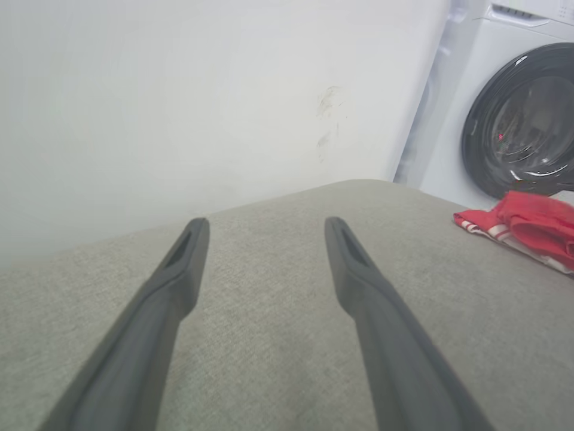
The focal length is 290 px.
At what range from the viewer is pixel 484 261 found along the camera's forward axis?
0.297 metres

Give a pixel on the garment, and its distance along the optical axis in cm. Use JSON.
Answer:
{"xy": [565, 239], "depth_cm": 29.6}

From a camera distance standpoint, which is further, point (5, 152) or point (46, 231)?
point (46, 231)

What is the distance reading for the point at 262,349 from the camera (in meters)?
0.160

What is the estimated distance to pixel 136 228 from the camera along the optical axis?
0.444m

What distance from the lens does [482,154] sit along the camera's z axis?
847mm

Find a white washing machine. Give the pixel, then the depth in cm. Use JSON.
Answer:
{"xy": [543, 120], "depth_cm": 82.0}

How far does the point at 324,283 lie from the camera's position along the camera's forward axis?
222 millimetres

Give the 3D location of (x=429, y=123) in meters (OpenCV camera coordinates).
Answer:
(0.440, -0.285, 0.898)

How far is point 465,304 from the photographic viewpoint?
8.87 inches

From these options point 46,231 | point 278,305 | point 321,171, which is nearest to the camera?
point 278,305

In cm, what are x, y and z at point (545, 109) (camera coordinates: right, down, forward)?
(73.0, -30.0, 80.6)

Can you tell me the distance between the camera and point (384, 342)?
2.65 inches

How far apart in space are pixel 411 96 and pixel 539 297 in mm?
803

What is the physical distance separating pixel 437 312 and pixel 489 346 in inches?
1.39

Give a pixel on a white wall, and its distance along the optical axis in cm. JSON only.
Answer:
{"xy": [136, 108], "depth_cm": 37.8}

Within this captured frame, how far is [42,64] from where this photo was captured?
0.291m

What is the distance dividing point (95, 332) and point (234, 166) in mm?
415

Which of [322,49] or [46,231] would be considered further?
[322,49]

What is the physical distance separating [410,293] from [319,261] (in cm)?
7.3
